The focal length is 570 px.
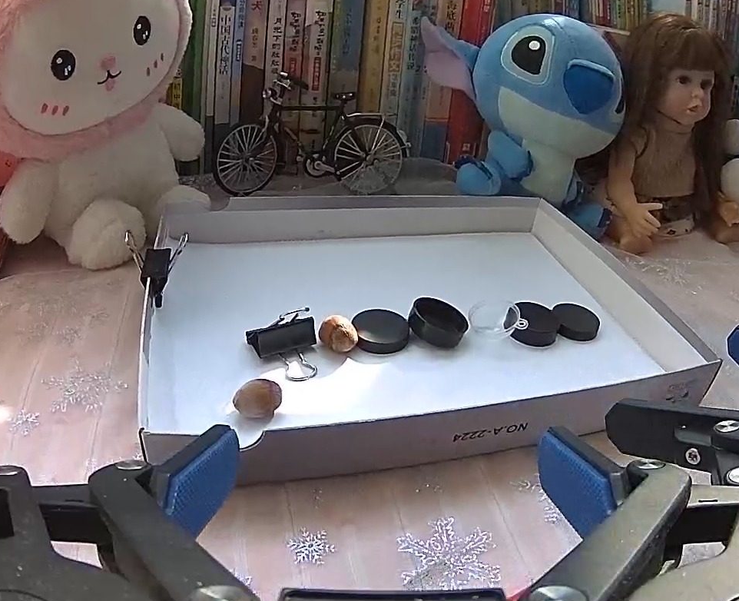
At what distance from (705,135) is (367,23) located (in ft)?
1.19

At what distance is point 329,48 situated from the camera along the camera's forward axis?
501 millimetres

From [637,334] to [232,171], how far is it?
354 mm

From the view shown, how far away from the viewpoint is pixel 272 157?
0.51 metres

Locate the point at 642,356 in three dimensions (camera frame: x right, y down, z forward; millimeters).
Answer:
(175, 37, 337)

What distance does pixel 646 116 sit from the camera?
482 mm

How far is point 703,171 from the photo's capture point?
51.5 cm

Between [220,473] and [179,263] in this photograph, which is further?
[179,263]

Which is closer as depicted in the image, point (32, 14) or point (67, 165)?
point (32, 14)

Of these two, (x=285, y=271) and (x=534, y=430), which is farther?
(x=285, y=271)

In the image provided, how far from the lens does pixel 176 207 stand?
38.7cm

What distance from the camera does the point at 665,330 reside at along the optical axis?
328mm

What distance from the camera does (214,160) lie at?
46.9cm

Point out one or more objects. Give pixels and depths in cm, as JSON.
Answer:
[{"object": "walnut", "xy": [337, 332], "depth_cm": 30.4}, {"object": "hazelnut", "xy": [256, 399], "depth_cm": 25.6}, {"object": "blue plush", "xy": [541, 103], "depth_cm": 42.9}, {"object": "white cardboard tray", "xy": [472, 426], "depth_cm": 24.4}, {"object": "doll", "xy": [672, 134], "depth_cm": 48.8}, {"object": "toy bicycle", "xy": [312, 149], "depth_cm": 51.8}]

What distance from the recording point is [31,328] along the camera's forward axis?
29.8cm

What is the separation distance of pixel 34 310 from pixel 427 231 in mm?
294

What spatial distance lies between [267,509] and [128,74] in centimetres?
26.4

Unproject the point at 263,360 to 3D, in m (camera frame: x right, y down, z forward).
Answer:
(-0.057, 0.032, 0.300)
